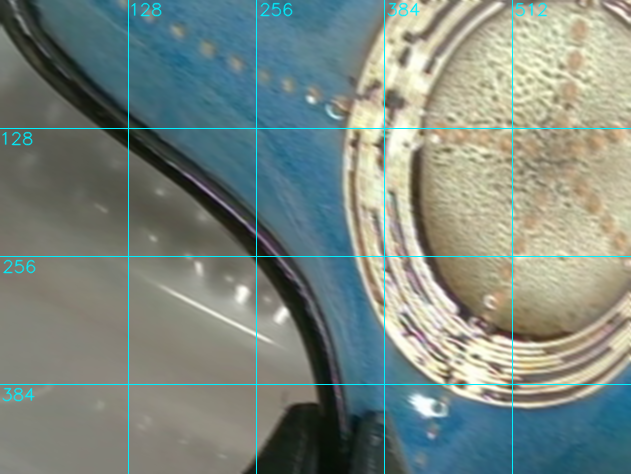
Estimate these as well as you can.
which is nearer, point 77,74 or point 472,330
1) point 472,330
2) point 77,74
2)

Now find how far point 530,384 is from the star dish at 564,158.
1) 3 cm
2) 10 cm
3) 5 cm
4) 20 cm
3)

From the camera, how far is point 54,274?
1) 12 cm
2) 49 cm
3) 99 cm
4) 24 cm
4)

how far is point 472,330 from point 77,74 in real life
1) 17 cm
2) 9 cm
2)

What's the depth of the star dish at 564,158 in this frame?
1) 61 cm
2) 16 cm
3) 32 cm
2)

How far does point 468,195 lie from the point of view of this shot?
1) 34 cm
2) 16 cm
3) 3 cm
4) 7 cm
2)

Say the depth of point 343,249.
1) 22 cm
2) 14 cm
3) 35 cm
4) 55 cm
2)

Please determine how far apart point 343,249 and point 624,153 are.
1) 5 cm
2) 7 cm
2)

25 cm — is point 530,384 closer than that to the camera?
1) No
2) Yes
2)

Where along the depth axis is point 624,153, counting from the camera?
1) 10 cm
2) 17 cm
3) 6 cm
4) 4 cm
2)

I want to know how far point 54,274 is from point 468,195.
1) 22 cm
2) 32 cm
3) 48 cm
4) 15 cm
4)

